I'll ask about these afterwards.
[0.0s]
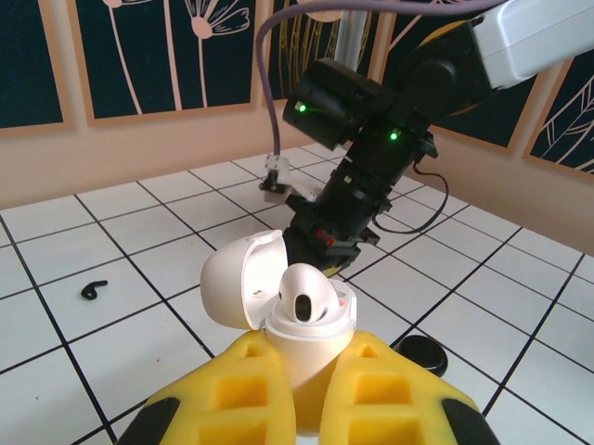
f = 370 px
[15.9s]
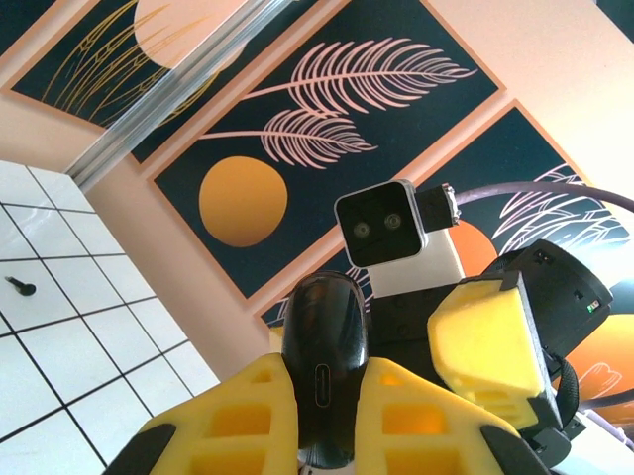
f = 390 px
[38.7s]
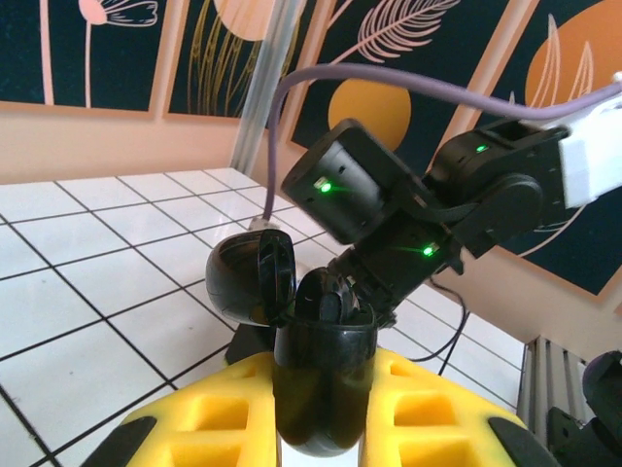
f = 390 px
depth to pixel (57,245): 0.455 metres
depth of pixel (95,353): 0.346 metres
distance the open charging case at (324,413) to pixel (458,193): 0.202 metres
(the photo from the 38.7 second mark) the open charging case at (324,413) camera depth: 0.070 metres
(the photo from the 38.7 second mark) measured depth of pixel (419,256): 0.260 metres
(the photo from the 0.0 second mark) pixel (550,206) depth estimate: 0.684 metres
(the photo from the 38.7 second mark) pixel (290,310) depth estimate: 0.076 metres
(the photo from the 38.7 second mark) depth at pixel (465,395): 0.070 metres
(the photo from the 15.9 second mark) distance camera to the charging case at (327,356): 0.085 metres
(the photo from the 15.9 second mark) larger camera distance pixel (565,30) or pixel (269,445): pixel (565,30)
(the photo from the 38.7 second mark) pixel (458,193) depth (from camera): 0.240 metres
